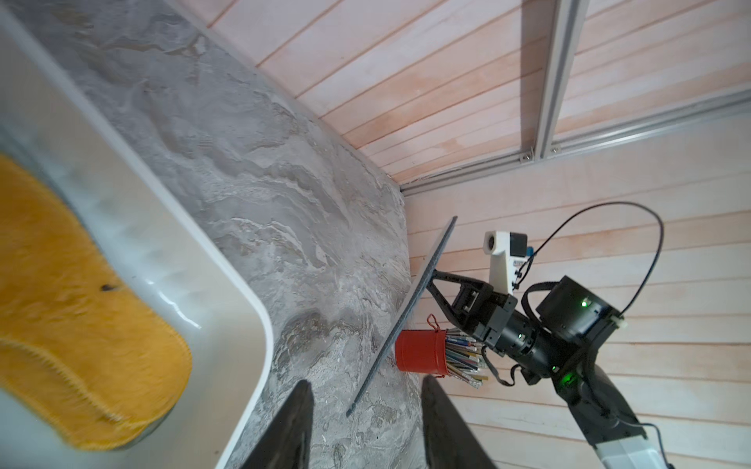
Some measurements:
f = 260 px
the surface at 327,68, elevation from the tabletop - 0.055 m
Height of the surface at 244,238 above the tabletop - 0.000 m
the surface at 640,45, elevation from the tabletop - 0.479 m
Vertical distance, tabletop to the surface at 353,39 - 0.111 m
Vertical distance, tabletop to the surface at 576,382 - 0.309 m
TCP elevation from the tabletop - 0.208 m
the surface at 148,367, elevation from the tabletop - 0.027 m
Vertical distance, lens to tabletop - 0.260 m
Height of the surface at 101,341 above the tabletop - 0.033 m
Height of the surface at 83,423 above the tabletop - 0.019 m
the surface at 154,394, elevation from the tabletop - 0.025 m
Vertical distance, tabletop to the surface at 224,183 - 0.000 m
